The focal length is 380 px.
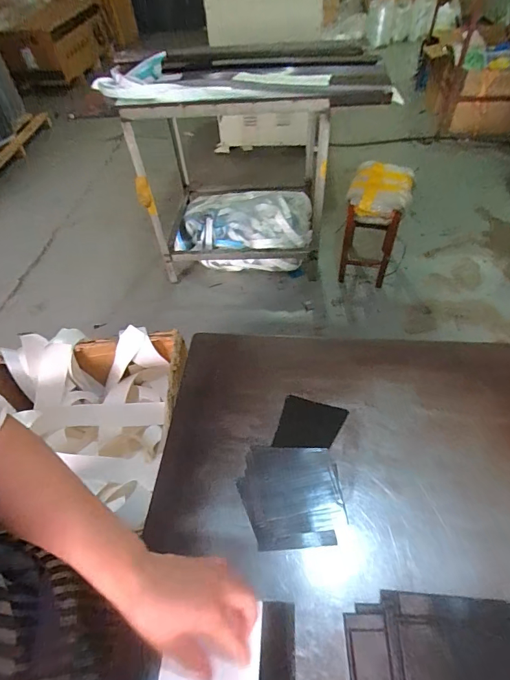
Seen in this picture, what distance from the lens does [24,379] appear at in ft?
2.858

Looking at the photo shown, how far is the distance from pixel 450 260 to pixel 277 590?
1.833 meters

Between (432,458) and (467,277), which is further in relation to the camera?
(467,277)

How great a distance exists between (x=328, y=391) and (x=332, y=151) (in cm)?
235.2

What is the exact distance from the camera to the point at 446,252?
188.0 centimetres

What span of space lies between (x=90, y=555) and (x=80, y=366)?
67.1cm

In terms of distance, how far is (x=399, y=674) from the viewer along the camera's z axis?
393 millimetres

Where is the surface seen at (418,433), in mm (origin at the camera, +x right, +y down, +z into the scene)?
(239, 137, 550)

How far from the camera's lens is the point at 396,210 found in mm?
1466

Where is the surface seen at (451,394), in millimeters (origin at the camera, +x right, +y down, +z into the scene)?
(303, 84, 581)

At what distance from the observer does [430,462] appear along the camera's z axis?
0.523 meters

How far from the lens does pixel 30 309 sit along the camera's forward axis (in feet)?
6.036

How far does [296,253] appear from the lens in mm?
1732

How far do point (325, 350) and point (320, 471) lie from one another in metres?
0.211

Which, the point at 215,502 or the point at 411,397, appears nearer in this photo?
the point at 215,502

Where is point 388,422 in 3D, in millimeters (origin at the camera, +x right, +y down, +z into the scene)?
(199, 123, 561)

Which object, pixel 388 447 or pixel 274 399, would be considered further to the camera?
pixel 274 399

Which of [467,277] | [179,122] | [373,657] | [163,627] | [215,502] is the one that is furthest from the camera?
[179,122]

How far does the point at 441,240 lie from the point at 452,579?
1846mm

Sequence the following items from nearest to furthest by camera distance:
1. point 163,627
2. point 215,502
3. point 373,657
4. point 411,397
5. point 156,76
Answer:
point 163,627, point 373,657, point 215,502, point 411,397, point 156,76

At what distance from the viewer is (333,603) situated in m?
0.428

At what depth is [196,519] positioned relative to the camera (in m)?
0.498

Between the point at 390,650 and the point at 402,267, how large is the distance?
1.703 m
